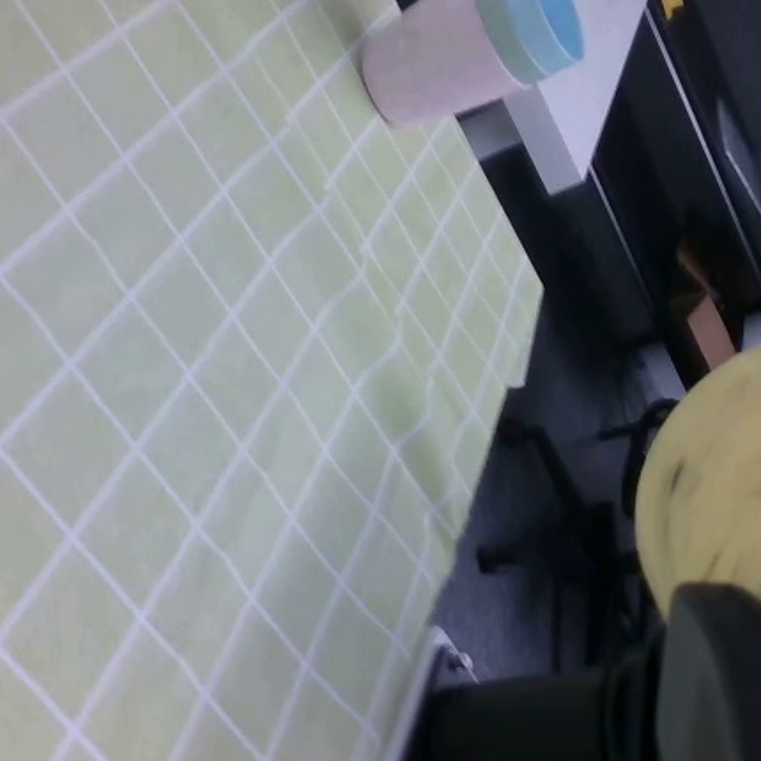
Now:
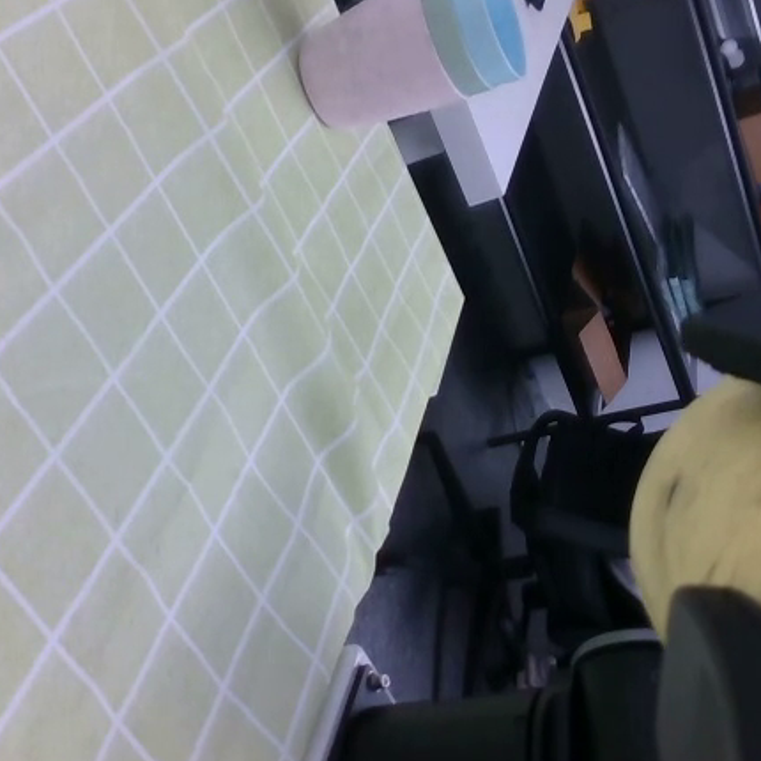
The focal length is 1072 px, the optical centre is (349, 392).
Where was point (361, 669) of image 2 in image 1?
[442, 649]
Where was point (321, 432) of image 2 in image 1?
[395, 423]
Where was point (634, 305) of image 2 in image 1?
[745, 286]
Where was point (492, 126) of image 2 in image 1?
[568, 111]
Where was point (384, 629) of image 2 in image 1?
[499, 627]
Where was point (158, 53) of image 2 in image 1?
[220, 69]
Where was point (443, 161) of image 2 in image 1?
[522, 150]
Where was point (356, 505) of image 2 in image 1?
[434, 493]
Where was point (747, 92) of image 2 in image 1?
out of view
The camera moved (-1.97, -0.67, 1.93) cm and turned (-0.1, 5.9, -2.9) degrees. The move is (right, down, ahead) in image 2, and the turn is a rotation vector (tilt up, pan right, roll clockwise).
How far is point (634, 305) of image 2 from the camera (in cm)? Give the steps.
Same point in image 1: (745, 286)
Lens distortion: small
Corrected for the turn = (745, 286) rotated by (0.1, -5.9, 2.9) degrees = (629, 304)
Parallax in x = 629 − 634 = -5 px, too small to triangulate
Estimated depth ≈ 302.0 cm
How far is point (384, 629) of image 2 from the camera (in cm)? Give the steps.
Same point in image 1: (499, 627)
Lens distortion: small
Corrected for the turn = (499, 627) rotated by (0.1, -5.9, 2.9) degrees = (376, 628)
Parallax in x = 376 − 384 = -8 px, too small to triangulate
Estimated depth ≈ 204.4 cm
